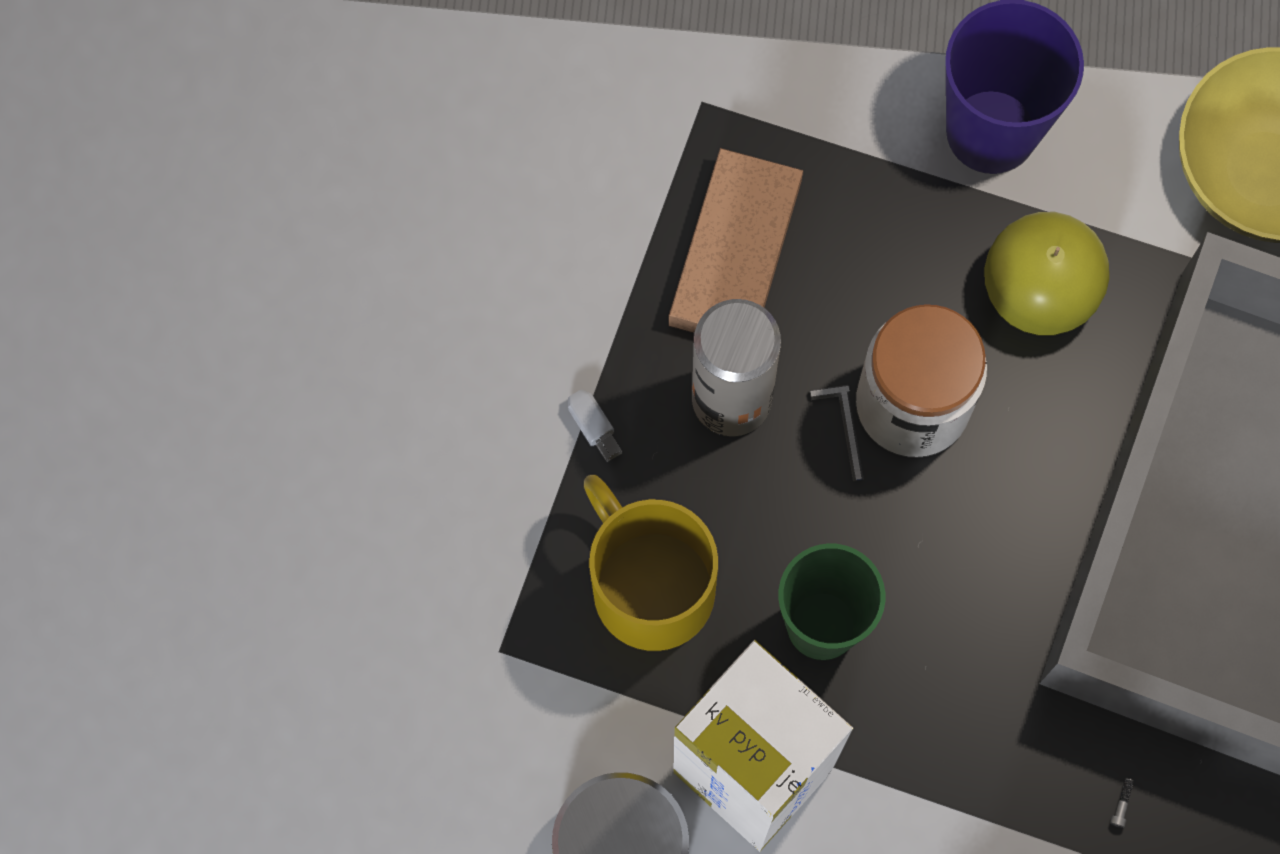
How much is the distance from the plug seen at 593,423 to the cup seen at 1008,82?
0.37 m
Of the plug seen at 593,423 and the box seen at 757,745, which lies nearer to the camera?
the box
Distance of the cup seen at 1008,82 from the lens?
1.63 m
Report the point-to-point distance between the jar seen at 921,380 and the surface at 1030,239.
0.13 m
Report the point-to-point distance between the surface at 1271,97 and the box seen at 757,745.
0.62 m
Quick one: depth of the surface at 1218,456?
1.57 m
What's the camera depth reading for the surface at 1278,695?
1.53 m
